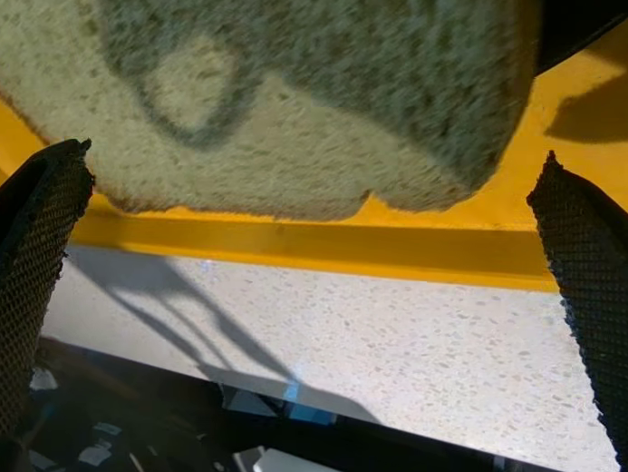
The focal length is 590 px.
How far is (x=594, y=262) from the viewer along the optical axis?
101mm

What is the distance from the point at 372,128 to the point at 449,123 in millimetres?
14

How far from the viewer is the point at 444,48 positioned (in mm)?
92

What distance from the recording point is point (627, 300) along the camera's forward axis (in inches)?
3.59

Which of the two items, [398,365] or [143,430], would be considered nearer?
[398,365]

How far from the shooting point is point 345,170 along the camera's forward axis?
0.119 metres

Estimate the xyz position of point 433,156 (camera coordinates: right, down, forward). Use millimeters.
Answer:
(21, -14, 107)

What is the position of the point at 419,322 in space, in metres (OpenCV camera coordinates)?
(0.041, 0.034, 0.241)

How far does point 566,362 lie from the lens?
0.719 feet

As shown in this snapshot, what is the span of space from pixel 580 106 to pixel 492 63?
0.047 m

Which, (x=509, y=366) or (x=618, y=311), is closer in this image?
(x=618, y=311)

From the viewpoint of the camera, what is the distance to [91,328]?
1.641 feet

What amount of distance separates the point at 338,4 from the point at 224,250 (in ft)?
0.478

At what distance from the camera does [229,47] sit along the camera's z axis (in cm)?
10.8

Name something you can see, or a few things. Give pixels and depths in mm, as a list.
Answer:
- pale green bread [217,28]: 106 mm

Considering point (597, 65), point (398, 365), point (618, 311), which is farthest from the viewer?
point (398, 365)

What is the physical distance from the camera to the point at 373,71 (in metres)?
0.100

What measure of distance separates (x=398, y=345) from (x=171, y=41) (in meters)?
0.187
